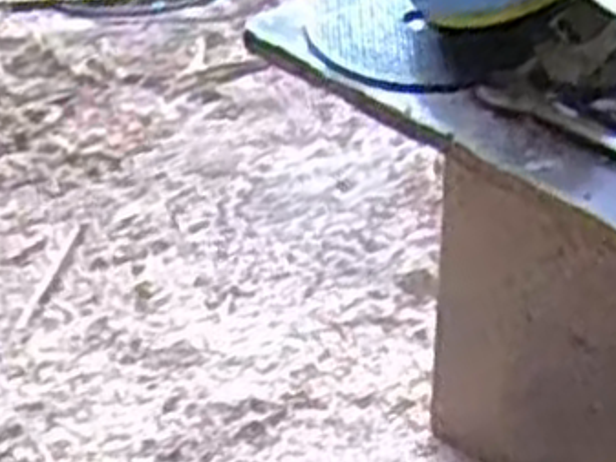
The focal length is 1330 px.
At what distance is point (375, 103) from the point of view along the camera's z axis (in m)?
0.578

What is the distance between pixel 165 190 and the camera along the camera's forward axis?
0.987m

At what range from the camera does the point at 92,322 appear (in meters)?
0.910

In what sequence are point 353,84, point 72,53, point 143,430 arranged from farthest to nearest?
point 72,53 > point 143,430 > point 353,84

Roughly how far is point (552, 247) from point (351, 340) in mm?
246

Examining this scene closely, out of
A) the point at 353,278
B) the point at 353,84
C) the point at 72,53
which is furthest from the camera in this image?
the point at 72,53

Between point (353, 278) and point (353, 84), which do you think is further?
point (353, 278)

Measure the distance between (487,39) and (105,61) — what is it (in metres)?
0.544

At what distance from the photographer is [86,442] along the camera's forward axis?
82.7 centimetres

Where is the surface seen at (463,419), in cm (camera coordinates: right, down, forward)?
(9.4, 11.3, 79.4)

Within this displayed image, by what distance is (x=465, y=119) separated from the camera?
0.560 m

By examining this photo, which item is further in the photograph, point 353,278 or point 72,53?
point 72,53

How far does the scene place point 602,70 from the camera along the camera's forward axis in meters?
0.570

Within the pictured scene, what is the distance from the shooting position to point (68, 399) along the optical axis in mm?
857

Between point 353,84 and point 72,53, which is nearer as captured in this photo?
point 353,84

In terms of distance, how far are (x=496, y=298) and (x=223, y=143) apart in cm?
35.6

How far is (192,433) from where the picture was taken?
82.0 centimetres

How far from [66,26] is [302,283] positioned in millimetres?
333

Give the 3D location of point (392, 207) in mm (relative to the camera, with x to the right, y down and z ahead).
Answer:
(61, -17, 970)

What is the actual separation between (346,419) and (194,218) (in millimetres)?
214

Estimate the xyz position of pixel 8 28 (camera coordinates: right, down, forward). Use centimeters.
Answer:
(-23.8, -16.0, 109.9)

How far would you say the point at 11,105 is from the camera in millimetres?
1045

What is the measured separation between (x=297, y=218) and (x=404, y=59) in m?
0.375
